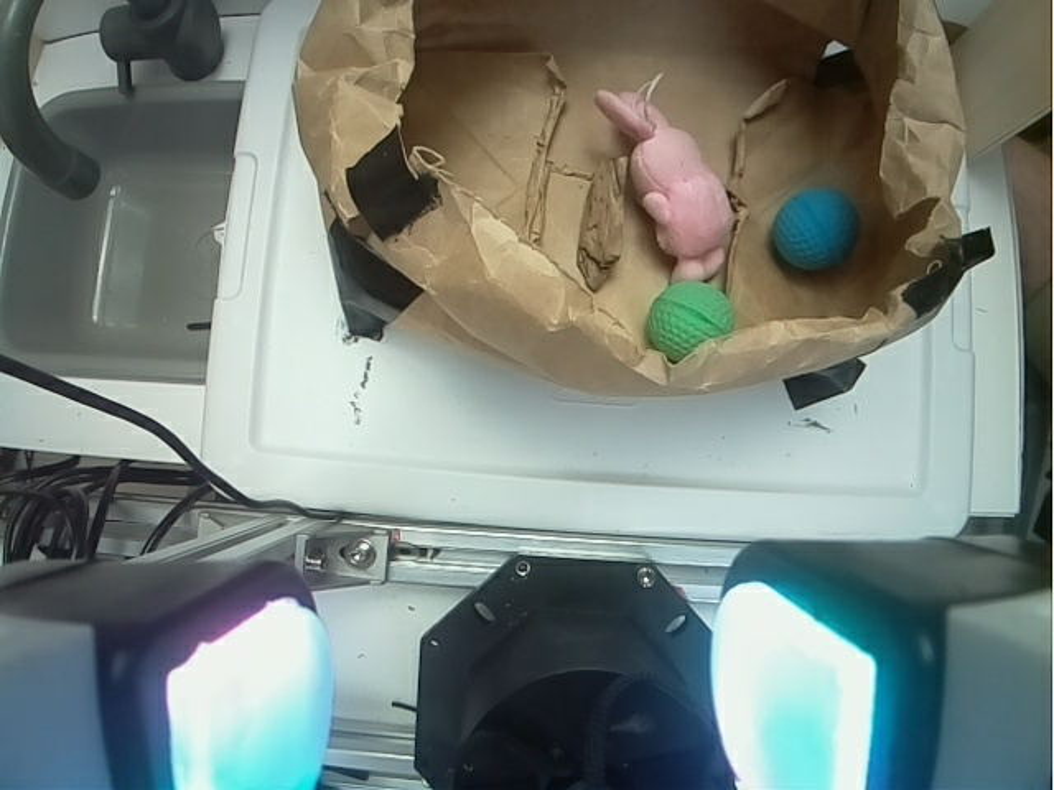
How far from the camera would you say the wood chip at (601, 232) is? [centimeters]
26.8cm
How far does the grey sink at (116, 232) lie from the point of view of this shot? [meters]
0.362m
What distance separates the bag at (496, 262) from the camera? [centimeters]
16.4cm
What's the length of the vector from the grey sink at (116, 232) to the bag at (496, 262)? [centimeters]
34.2cm
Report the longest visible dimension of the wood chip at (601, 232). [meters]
0.065m
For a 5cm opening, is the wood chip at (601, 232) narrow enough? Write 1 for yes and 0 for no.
1
